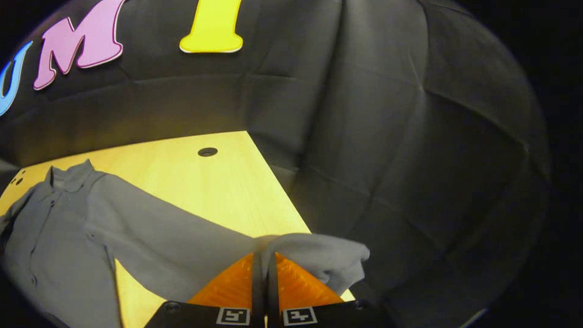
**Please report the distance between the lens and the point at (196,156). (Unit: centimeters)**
47.1 cm.

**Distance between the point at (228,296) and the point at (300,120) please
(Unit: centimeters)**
Approximately 63.0 cm.

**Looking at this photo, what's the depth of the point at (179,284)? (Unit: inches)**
5.2 in from the camera.

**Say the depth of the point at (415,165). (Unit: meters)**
Depth: 0.433 m.

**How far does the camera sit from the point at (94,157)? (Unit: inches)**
The depth is 15.4 in.

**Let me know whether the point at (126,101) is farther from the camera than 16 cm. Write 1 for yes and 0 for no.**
1

